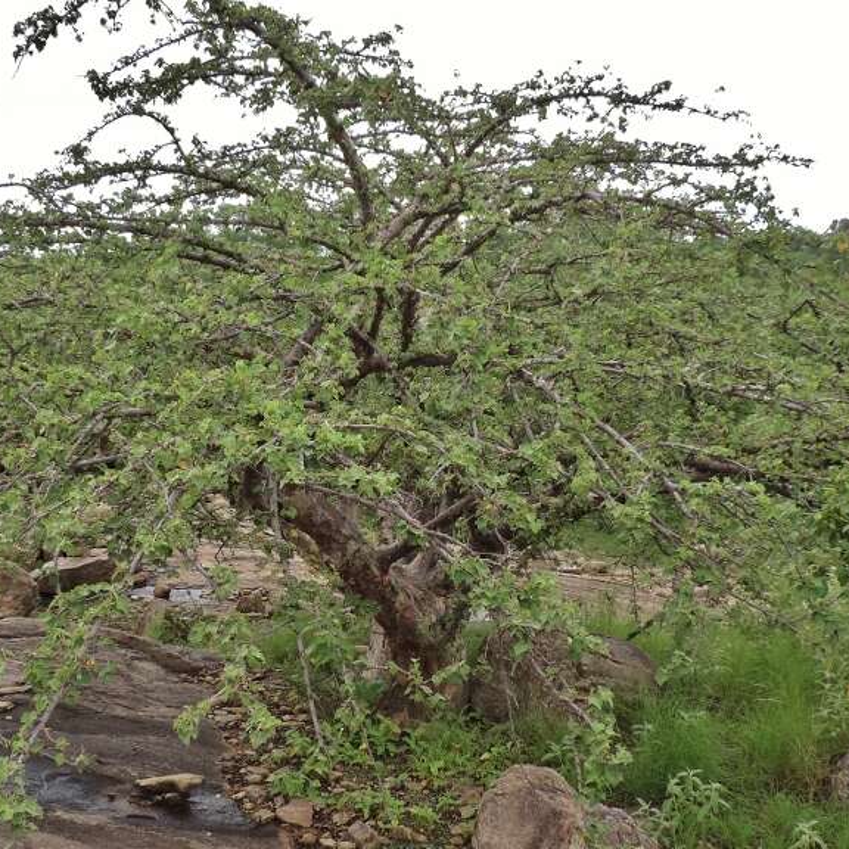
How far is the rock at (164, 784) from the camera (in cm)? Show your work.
Endpoints: (133, 785), (203, 783)
Real size ≈ 37.5 cm
Size in pixels = √((203 − 133)² + (785 − 783)²) = 70 px
Focal length ≈ 970 px
Distance from the camera = focal length × real size ÷ size in pixels = 970 × 37.5 ÷ 70 = 519.6 cm
